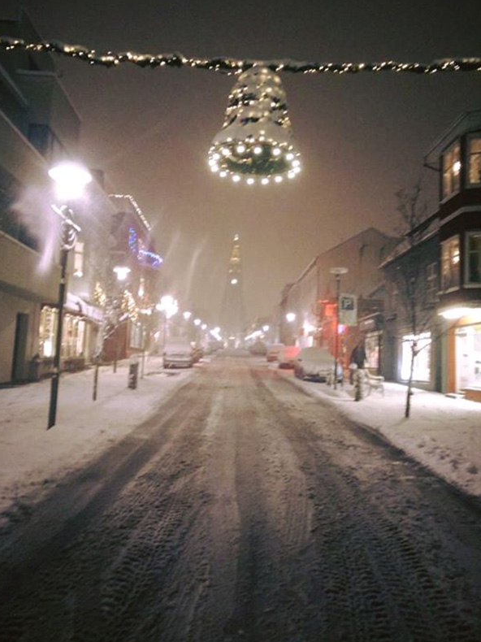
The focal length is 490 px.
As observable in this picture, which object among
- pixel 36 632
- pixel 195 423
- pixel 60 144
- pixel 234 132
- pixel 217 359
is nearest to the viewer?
pixel 36 632

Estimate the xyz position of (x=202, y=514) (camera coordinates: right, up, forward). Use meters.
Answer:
(-0.40, -2.04, 5.18)

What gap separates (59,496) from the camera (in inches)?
223

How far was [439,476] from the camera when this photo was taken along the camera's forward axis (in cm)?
700

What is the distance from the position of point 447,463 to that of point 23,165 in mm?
16232

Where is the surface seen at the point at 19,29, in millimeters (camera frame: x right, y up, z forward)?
(-9188, 12128, 20522)

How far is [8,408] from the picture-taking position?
39.3 feet

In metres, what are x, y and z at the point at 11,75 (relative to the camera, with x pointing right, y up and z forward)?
(-9.45, 10.15, 20.36)

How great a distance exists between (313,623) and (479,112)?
18322mm

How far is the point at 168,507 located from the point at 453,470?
4277mm

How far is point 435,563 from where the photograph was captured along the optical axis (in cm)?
413

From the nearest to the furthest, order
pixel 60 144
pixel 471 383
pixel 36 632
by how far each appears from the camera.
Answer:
pixel 36 632, pixel 471 383, pixel 60 144

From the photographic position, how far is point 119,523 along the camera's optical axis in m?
4.86

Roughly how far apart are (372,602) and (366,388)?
1467cm

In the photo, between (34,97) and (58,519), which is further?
(34,97)

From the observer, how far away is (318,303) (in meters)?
42.6

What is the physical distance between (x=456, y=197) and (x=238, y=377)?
1328 centimetres

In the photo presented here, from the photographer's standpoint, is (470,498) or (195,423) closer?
(470,498)

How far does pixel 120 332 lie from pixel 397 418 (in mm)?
27677

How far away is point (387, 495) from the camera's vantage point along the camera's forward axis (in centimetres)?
607

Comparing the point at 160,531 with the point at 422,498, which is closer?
the point at 160,531

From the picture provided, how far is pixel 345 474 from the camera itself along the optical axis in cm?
697

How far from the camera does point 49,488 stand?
5.94m
